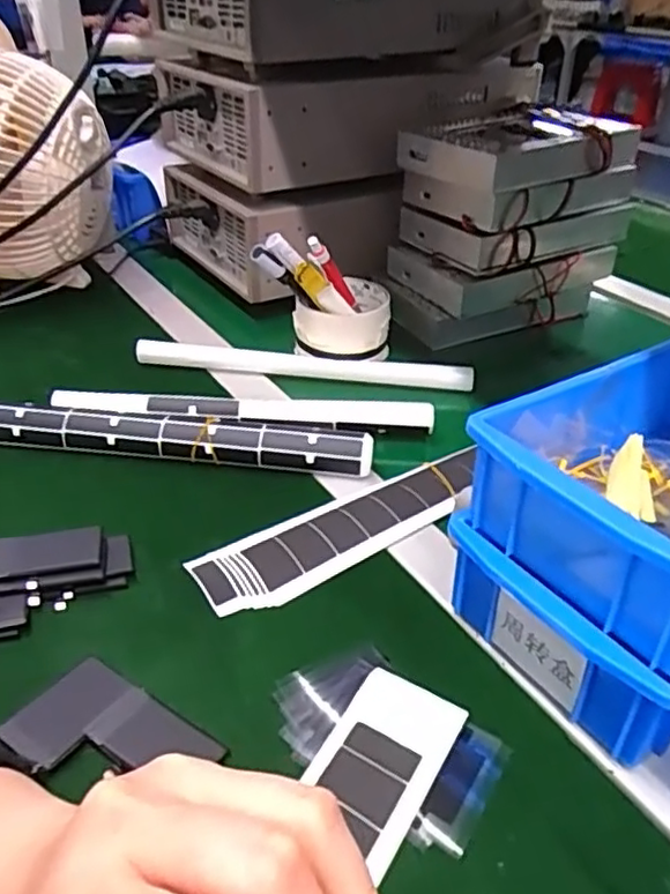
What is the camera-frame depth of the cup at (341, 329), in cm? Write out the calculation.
Edge pixels: (292, 316), (391, 316)
Physical size across the line of sight ~ 9.1 cm
Apparent size = 391 - 292 = 99 px
Focal length ~ 720 px
Depth = focal length * physical size / apparent size = 720 * 9.1 / 99 = 66.2 cm
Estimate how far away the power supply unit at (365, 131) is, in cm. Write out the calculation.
Edge pixels: (159, 95), (537, 93)
Physical size across the line of sight ~ 40.2 cm
Apparent size = sqrt((537 - 159)**2 + (95 - 93)**2) = 378 px
Depth = focal length * physical size / apparent size = 720 * 40.2 / 378 = 76.6 cm
